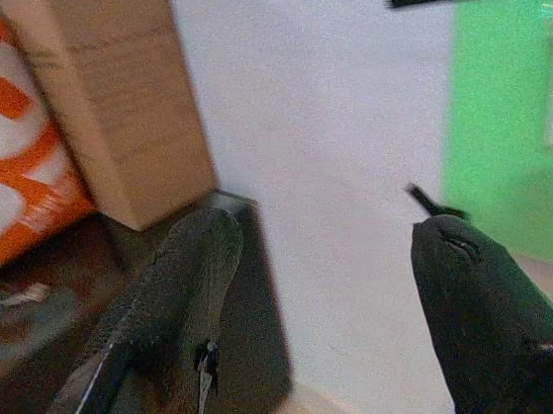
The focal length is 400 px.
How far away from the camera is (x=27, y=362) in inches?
19.40

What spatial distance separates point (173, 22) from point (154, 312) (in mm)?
627

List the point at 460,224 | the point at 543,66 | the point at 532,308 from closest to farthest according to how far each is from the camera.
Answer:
the point at 532,308, the point at 460,224, the point at 543,66

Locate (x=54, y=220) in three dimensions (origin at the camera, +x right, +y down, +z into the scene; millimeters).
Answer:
(-366, 23, 679)

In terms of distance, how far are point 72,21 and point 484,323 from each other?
23.87 inches

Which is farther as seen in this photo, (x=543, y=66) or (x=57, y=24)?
(x=57, y=24)

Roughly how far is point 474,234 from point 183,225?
0.061 meters

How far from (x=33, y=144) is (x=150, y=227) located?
213 mm

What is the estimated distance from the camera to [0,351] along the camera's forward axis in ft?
1.669

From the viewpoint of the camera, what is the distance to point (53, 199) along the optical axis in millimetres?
664

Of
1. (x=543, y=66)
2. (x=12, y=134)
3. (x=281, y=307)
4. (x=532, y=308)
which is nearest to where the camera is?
(x=532, y=308)

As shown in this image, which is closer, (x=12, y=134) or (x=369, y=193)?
(x=369, y=193)

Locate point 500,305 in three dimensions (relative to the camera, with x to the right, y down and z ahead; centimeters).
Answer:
(3.6, 1.6, 6.4)

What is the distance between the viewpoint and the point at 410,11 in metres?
0.359

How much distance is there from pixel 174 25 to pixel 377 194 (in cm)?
39.3

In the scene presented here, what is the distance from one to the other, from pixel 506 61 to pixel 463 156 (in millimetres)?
97

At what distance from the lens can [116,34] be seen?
563mm

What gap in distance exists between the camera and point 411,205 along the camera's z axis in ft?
1.517

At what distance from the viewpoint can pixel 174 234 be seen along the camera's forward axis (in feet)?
0.275

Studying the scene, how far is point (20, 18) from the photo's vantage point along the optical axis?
53.1 centimetres

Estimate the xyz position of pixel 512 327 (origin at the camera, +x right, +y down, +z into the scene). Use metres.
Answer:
(0.037, 0.019, 0.061)

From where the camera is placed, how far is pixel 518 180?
0.363 meters

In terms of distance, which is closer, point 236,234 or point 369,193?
point 236,234
